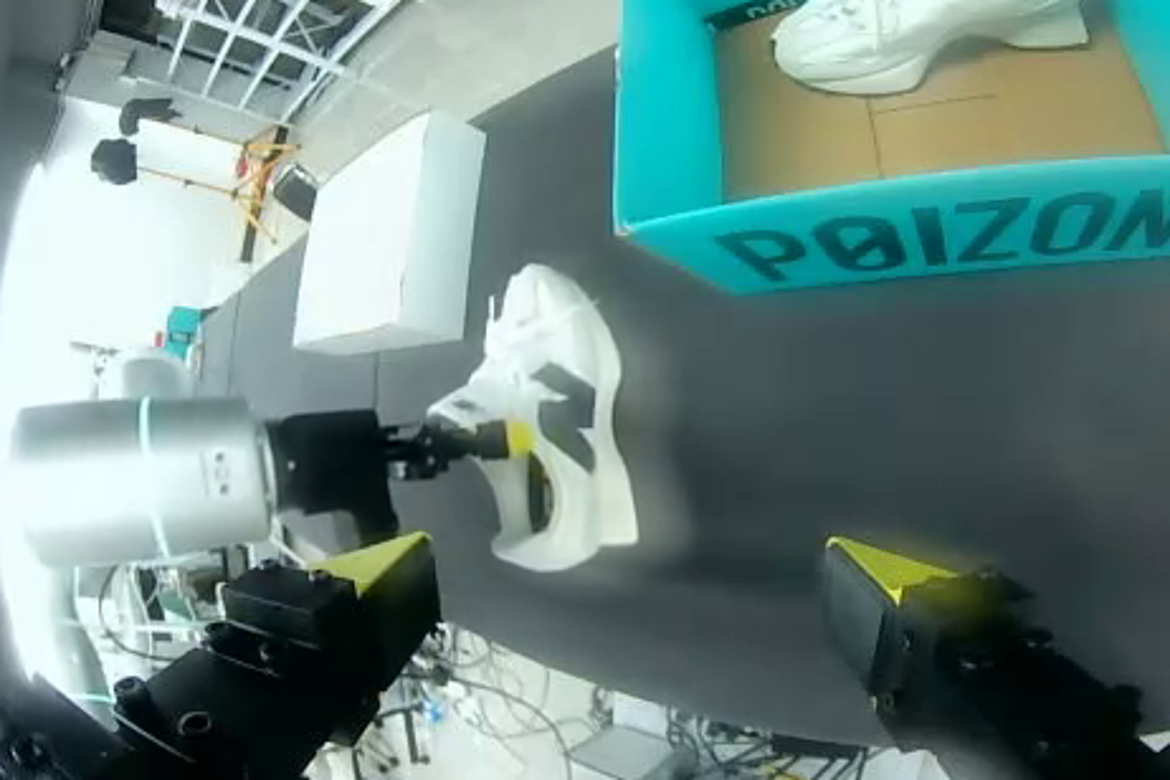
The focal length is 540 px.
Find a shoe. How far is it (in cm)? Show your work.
Pixel: (548, 373)
Opposite edges: (491, 313), (600, 545)
Apparent span = √((600 − 491)² + (545 − 313)²) = 256 px
Physical span ≈ 23.7 cm
Distance from the camera = focal length × physical span ÷ apparent span = 540 × 23.7 ÷ 256 = 50.0 cm
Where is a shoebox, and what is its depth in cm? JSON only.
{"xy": [763, 219], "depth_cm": 27.8}
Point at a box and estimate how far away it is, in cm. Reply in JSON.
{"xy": [391, 226], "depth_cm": 60.5}
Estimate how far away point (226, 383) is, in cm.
148.4
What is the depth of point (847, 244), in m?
0.303
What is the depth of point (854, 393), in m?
0.372
